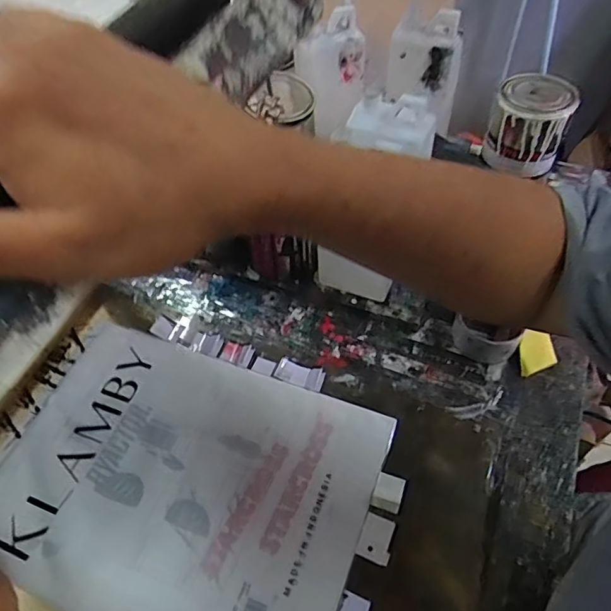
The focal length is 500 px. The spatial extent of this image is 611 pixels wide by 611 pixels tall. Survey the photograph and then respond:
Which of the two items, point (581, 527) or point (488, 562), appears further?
point (581, 527)

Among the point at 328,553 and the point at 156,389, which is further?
the point at 156,389

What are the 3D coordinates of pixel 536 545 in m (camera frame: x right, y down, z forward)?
(0.231, 0.240, 0.504)

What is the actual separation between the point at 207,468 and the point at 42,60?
46.4 centimetres

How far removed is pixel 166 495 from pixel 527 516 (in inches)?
14.94

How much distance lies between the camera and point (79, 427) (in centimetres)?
59.4

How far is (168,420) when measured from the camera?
0.590 metres

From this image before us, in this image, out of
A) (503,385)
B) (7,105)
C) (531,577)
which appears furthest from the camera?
(503,385)

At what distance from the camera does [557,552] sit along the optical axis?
0.501m

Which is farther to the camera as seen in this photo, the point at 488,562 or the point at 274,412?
the point at 274,412

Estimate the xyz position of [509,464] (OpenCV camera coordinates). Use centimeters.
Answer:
(22.5, 17.6, 55.5)

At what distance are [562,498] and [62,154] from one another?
0.570 metres

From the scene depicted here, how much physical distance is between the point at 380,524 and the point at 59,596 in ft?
1.045

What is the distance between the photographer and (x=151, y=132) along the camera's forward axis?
0.178 metres

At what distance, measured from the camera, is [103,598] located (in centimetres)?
47.9

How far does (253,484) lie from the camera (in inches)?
21.42

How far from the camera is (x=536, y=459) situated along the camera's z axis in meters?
0.556

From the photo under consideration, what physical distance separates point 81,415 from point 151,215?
51.0 cm

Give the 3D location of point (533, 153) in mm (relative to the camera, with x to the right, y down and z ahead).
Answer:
(336, -225, 740)

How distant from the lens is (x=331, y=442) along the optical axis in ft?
1.874

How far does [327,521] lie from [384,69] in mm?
618

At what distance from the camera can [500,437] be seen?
0.571 meters

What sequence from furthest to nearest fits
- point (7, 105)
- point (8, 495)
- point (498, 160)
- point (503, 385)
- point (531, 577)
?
point (498, 160) > point (503, 385) > point (8, 495) > point (531, 577) > point (7, 105)
